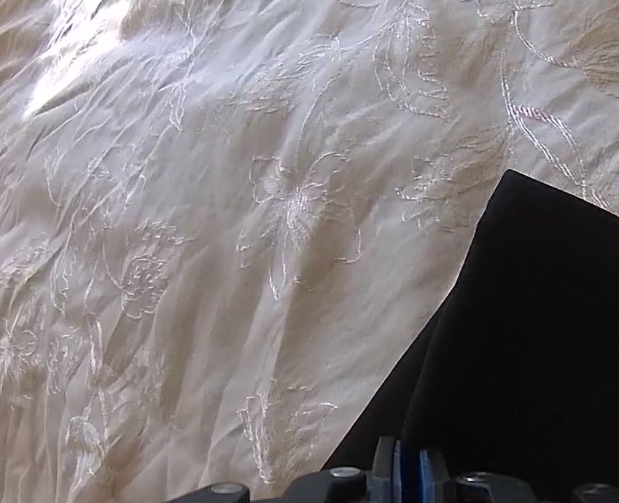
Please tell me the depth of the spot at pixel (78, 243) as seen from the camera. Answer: Roughly 35.3 cm.
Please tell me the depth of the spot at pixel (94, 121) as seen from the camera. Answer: Roughly 41.5 cm.
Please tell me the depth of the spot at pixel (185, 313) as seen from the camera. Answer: Roughly 26.3 cm.
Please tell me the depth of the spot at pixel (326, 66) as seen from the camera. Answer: Roughly 26.9 cm.
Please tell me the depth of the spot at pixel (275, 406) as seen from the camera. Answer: Roughly 21.3 cm.
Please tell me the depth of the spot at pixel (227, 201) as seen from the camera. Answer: Roughly 27.1 cm.
